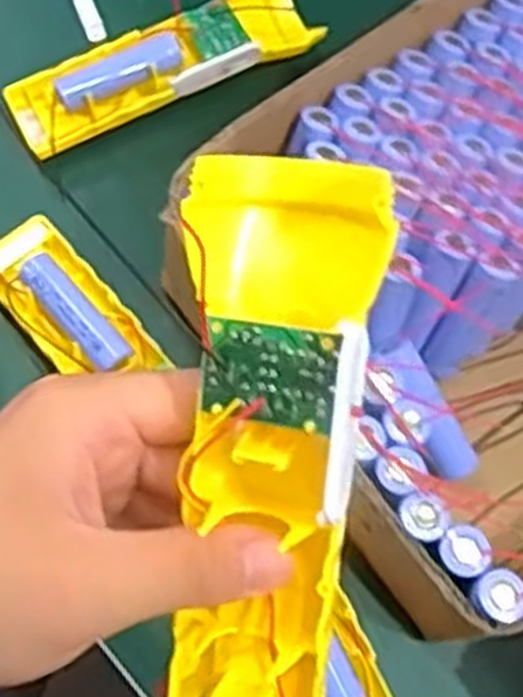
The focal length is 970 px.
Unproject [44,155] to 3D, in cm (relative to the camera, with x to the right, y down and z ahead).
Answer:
(-11.1, -9.9, 48.4)

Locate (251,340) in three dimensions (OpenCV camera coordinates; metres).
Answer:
(-0.003, -0.002, 0.240)

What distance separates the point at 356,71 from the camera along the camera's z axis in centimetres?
44.1

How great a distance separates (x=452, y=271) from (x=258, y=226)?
17.0 centimetres

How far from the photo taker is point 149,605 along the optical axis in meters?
0.25

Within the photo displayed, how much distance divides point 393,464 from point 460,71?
18.9 cm

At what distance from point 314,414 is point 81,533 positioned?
0.215 ft

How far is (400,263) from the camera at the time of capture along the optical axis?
40.7cm

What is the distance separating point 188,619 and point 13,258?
0.782 feet

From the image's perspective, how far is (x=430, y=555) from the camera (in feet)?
1.20

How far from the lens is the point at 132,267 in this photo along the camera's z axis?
0.49 meters

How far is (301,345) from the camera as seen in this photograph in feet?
0.78

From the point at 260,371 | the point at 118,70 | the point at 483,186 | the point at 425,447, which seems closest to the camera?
the point at 260,371

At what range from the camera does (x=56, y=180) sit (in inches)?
19.07

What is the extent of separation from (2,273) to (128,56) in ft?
0.42

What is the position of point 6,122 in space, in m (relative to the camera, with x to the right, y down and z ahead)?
(-0.133, -0.118, 0.493)

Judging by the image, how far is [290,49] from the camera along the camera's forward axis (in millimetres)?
497

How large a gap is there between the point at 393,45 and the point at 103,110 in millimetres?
148

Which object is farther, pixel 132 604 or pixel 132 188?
pixel 132 188

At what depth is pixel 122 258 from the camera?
1.593ft

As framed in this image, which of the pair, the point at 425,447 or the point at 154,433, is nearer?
the point at 154,433

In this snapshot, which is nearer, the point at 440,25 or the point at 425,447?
the point at 425,447

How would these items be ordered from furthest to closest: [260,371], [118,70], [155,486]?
1. [118,70]
2. [155,486]
3. [260,371]
